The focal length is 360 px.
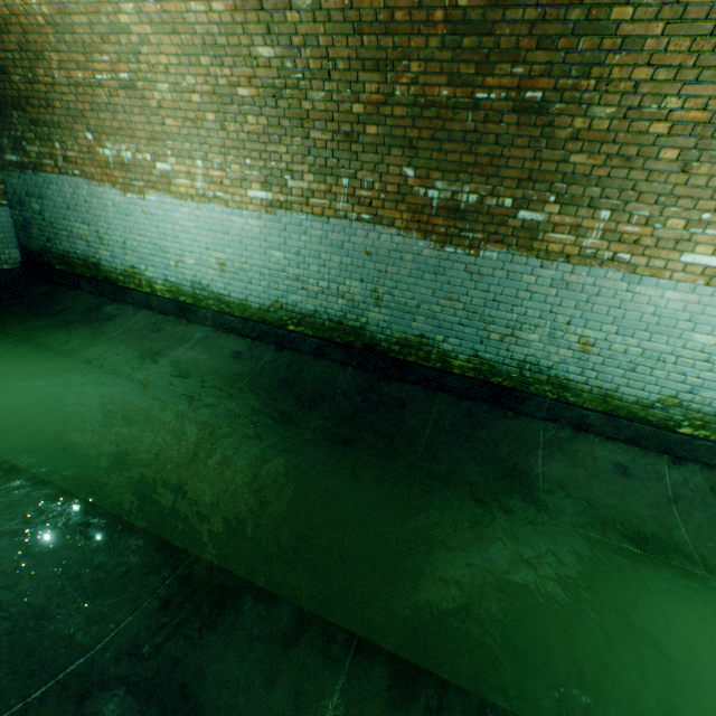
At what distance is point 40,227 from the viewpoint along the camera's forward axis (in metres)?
6.55

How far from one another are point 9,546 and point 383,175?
15.2ft

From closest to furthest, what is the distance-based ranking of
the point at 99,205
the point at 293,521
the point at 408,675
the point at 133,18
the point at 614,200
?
1. the point at 408,675
2. the point at 293,521
3. the point at 614,200
4. the point at 133,18
5. the point at 99,205

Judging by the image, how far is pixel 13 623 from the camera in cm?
193

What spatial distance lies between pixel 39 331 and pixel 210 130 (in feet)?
13.2

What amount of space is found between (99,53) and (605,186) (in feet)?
20.3

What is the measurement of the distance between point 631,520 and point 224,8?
646 cm

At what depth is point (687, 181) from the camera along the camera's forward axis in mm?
3248

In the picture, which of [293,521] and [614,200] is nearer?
[293,521]

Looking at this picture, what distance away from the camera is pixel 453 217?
408cm

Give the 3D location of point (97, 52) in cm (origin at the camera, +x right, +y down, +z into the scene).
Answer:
(-330, -388, 454)

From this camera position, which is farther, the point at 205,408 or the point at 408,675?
the point at 205,408

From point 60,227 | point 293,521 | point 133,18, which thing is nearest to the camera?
point 293,521

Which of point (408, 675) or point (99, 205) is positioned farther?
point (99, 205)

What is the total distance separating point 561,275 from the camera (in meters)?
3.91

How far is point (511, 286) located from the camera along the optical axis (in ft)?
13.5

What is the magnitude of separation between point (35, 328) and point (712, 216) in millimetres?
8638

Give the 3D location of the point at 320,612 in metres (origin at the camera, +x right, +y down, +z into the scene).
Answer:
(-0.25, 1.72, 2.42)

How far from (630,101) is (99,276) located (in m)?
7.81

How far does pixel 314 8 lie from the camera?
3357 mm

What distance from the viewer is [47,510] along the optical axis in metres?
2.70

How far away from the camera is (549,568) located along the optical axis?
298 centimetres

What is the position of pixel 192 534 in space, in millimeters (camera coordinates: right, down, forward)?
(-1306, 1395, 2834)
